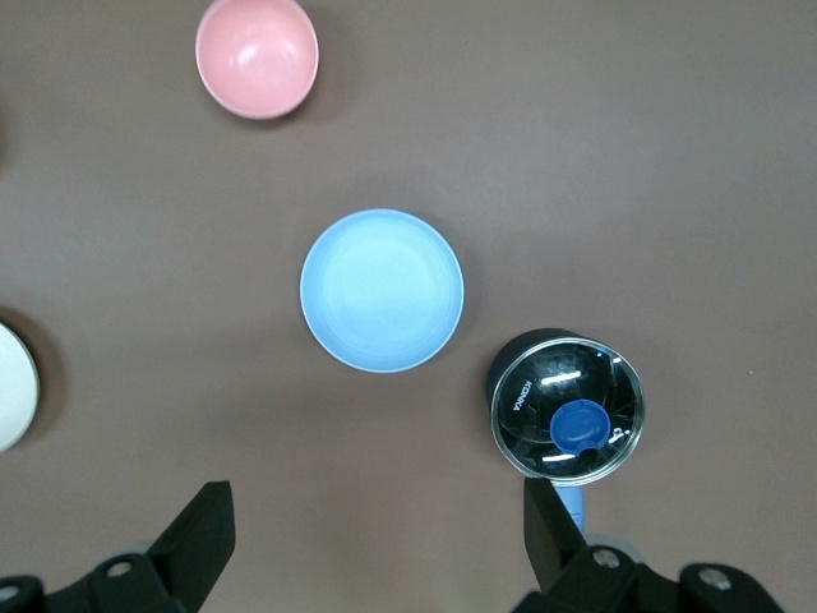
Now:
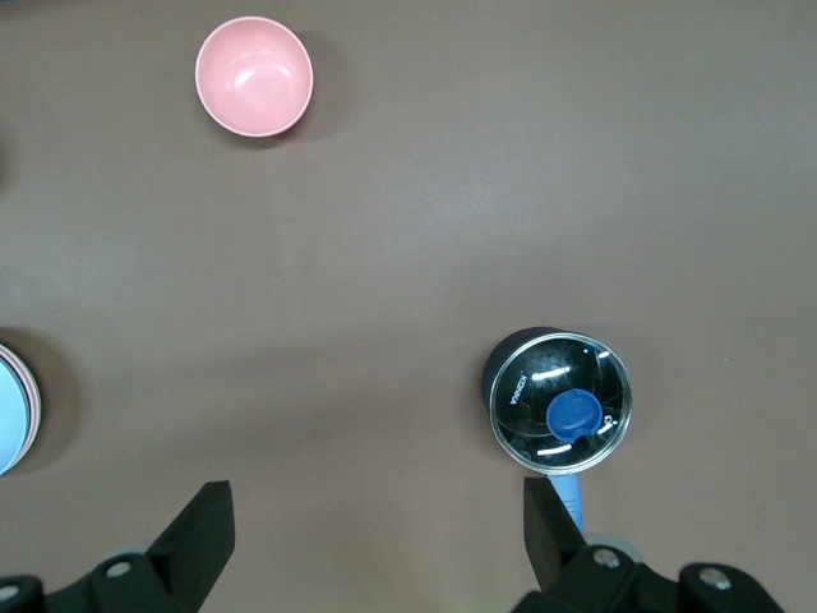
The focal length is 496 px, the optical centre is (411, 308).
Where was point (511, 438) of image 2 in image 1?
[514, 444]
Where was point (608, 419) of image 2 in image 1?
[617, 431]
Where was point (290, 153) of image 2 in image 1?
[294, 136]
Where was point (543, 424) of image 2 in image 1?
[547, 433]
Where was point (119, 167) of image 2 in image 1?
[119, 146]
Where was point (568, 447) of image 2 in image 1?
[575, 456]
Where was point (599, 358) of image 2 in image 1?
[613, 363]
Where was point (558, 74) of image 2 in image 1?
[583, 56]
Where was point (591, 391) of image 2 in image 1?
[601, 401]
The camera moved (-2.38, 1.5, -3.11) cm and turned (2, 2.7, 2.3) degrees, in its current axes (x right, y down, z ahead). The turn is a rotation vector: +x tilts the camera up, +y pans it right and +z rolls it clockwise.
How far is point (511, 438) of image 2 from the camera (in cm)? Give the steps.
Match in image 1: (514, 444)
Lens distortion: small
Without the rotation = (514, 444) rotated by (-2, -2.7, -2.3) degrees = (496, 458)
Disparity in y = 458 − 438 = 20 px
Pixels from centre = 458 − 308 = 150 px
Depth = (focal length × move down − pixels from centre × move ahead) ÷ disparity = (496 × 1.5 − 150 × (-3.11)) ÷ 20 = (744 − (-466.5)) ÷ 20 = 1210.5 ÷ 20 = 60.5 cm
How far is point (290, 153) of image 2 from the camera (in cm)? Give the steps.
Match in image 1: (294, 136)
Lens distortion: small
Without the rotation = (294, 136) rotated by (-2, -2.7, -2.3) degrees = (264, 158)
Disparity in x = 264 − 290 = -26 px
Pixels from centre = 264 − 411 = -147 px
Depth = (focal length × move right − pixels from centre × move ahead) ÷ disparity = (496 × (-2.38) − (-147) × (-3.11)) ÷ (-26) = (-1180.48 − 457.17) ÷ (-26) = -1637.65 ÷ (-26) = 63.0 cm
